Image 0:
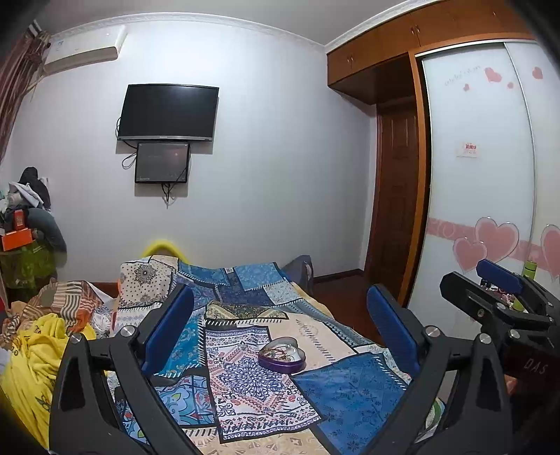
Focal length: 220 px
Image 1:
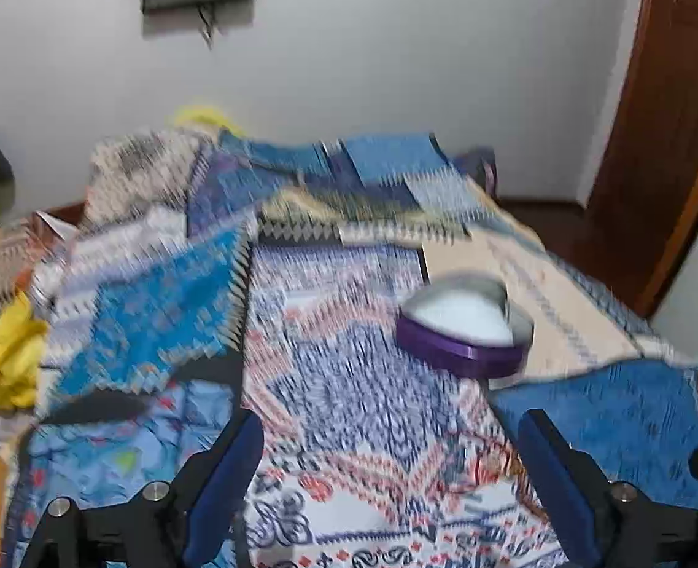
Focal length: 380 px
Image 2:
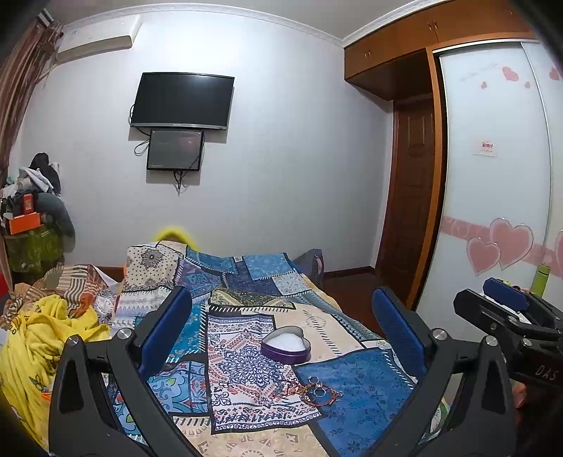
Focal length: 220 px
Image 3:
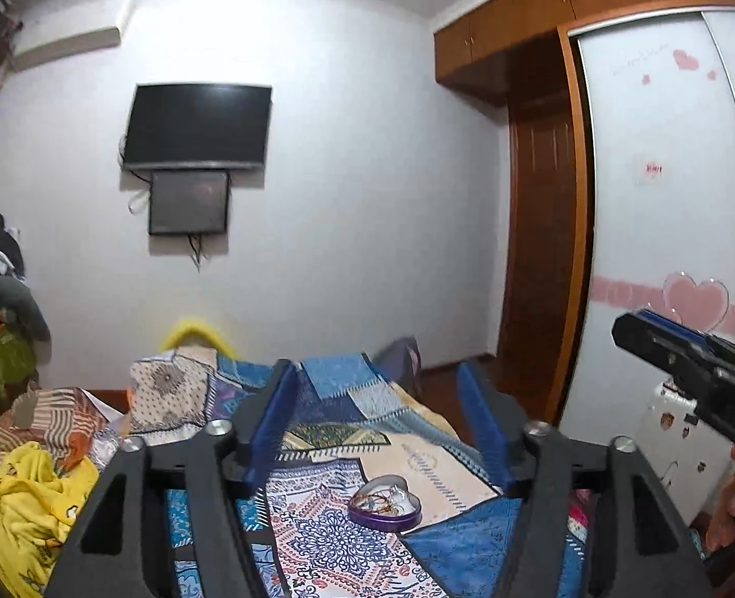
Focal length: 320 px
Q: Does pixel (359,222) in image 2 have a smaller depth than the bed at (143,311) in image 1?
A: No.
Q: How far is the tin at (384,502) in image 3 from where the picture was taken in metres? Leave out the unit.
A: 0.40
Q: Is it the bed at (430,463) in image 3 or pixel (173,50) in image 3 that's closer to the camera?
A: bed at (430,463) in image 3
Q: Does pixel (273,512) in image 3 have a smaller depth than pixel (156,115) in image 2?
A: Yes.
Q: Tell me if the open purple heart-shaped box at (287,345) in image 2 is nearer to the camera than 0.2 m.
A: No.
